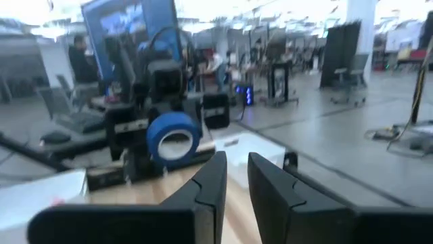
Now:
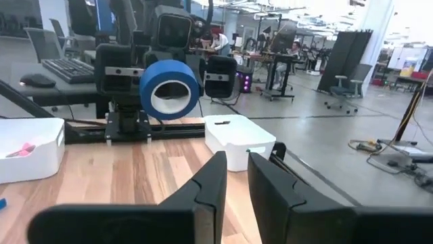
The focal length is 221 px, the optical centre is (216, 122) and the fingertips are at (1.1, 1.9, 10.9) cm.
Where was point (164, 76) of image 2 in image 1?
[165, 130]
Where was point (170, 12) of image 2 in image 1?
[162, 68]
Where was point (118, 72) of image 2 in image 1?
[126, 129]
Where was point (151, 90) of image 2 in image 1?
[157, 143]
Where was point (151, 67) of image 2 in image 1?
[154, 123]
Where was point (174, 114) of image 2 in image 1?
[180, 158]
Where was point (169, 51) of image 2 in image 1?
[167, 100]
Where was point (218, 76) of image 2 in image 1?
[215, 110]
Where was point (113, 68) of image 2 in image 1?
[121, 126]
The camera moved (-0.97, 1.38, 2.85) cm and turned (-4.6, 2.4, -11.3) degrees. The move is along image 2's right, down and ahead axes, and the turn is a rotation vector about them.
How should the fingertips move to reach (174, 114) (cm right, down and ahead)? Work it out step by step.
Same point in image 1: (180, 158)
Lens distortion: small, but the shift is too small to rely on once the turn is undone
Estimated depth: about 24.3 cm
Right of the camera = (x - centre x) * depth / focal length = (174 - 216) * 24.3 / 221 = -4.6 cm
Down from the camera = (y - centre y) * depth / focal length = (114 - 122) * 24.3 / 221 = -0.9 cm
Offset = (right, down, depth) - fingertips = (-4.6, -0.9, 24.3) - (1.1, 1.9, 10.9) = (-5.7, -2.8, 13.4) cm
If I closed now, would that point be between the fingertips? no
